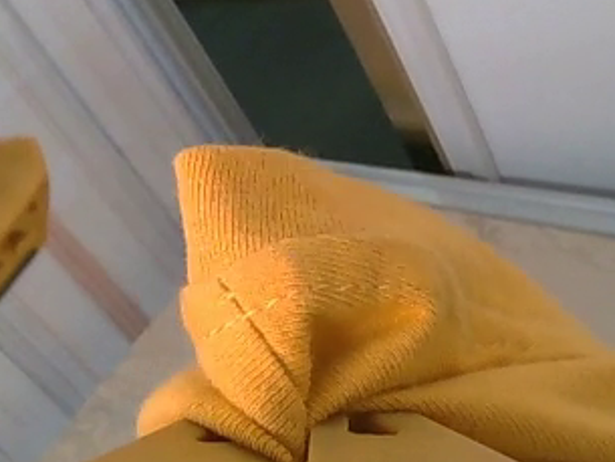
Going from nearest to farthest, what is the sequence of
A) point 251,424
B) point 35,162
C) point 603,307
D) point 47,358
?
point 251,424 → point 35,162 → point 603,307 → point 47,358

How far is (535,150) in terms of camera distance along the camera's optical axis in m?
0.83

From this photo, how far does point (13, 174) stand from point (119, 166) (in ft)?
2.23

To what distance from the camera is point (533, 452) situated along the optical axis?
0.09 m

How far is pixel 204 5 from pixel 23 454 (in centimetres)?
295.2

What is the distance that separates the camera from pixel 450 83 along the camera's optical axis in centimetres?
82.0

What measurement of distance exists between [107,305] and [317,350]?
881mm

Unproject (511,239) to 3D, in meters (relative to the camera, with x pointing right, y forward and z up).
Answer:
(0.187, 0.738, -0.006)

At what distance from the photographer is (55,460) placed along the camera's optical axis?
2.662 feet

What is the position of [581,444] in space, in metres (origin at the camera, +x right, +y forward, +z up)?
(0.030, 0.089, -0.023)

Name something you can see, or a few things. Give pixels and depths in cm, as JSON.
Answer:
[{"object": "t-shirt", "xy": [343, 287], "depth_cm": 8.0}]

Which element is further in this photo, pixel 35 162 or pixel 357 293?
pixel 35 162

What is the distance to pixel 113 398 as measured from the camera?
2.738ft

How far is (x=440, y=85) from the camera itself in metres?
0.83

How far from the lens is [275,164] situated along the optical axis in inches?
3.61

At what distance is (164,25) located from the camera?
88.1cm

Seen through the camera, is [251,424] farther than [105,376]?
No

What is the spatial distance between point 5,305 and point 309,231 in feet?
2.68
